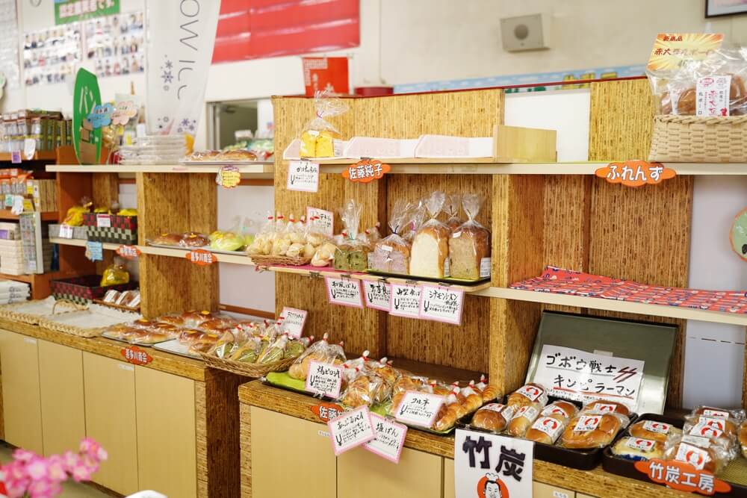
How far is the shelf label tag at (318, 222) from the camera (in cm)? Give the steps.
Edges: (307, 207), (332, 236)
True size ≈ 16.9 cm
Size in the image = sqrt((332 - 307)^2 + (236 - 207)^2) = 38 px
Focal length ≈ 700 px
Distance = focal length * true size / size in the image = 700 * 16.9 / 38 = 311.3 cm
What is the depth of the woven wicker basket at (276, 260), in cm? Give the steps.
Edges: (251, 260), (309, 262)
True size ≈ 23.7 cm
Size in the image = sqrt((309 - 251)^2 + (262 - 260)^2) = 58 px
Distance = focal length * true size / size in the image = 700 * 23.7 / 58 = 286.0 cm
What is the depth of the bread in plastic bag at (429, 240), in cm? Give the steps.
Edges: (435, 191), (432, 278)
True size ≈ 31.2 cm
Size in the image = sqrt((435 - 432)^2 + (278 - 191)^2) = 87 px
Distance = focal length * true size / size in the image = 700 * 31.2 / 87 = 251.0 cm
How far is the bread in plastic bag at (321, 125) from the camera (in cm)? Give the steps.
Edges: (331, 92), (314, 159)
True size ≈ 28.0 cm
Size in the image = sqrt((331 - 314)^2 + (159 - 92)^2) = 69 px
Distance = focal length * true size / size in the image = 700 * 28.0 / 69 = 284.1 cm
